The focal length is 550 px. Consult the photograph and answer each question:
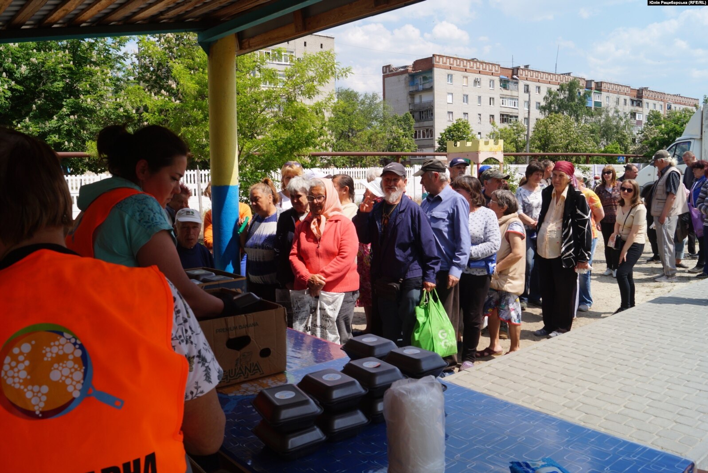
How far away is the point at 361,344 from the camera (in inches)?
93.2

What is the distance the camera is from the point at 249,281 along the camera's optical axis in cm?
546

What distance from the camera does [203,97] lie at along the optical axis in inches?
382

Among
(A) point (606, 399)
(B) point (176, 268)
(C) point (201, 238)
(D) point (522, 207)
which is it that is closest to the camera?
(B) point (176, 268)

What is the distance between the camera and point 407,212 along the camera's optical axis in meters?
4.80

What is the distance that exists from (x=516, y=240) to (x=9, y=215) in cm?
510

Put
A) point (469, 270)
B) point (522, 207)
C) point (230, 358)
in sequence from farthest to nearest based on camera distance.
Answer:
point (522, 207) > point (469, 270) > point (230, 358)

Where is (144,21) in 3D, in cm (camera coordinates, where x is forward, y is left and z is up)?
(518, 196, 201)

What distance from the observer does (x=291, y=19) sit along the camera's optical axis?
518 centimetres

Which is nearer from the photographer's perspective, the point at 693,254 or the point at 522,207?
the point at 522,207

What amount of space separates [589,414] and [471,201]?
93.1 inches

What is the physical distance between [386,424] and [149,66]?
2644 cm

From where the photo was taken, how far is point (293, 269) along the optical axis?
15.5 feet

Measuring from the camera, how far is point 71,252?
46.1 inches

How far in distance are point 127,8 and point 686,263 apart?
11009 mm

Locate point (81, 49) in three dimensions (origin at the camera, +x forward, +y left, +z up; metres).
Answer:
(20.52, 10.12, 6.93)

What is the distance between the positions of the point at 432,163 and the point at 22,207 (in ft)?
14.2

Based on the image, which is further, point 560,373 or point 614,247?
point 614,247

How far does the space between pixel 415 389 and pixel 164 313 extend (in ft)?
2.48

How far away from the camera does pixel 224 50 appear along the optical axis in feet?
18.8

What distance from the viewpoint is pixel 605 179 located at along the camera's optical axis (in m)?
9.42

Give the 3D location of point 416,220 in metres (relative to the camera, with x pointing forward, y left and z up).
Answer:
(4.79, -0.54, 0.14)

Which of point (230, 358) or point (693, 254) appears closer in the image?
point (230, 358)
